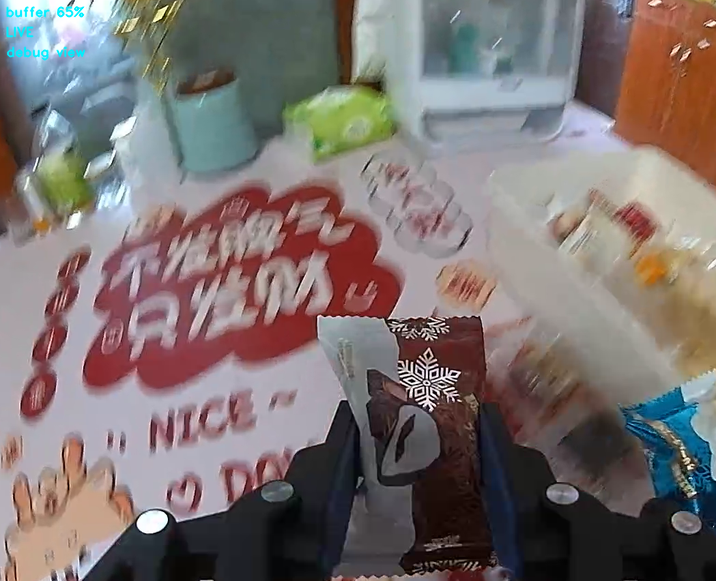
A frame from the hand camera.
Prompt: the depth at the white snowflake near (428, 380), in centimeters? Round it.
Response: 11 cm

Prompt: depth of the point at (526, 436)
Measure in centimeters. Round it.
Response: 25 cm

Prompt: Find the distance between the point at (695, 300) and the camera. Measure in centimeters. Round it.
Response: 23 cm

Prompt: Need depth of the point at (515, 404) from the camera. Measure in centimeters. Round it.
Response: 27 cm

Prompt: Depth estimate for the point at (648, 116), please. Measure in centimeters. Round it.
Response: 160 cm

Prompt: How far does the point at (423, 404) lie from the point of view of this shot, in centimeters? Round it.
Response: 11 cm

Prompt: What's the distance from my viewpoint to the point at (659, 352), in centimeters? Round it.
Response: 19 cm

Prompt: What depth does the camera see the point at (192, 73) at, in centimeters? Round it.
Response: 56 cm

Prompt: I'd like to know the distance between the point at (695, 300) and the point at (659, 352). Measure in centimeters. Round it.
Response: 8 cm

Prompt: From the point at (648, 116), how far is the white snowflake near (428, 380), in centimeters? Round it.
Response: 224 cm

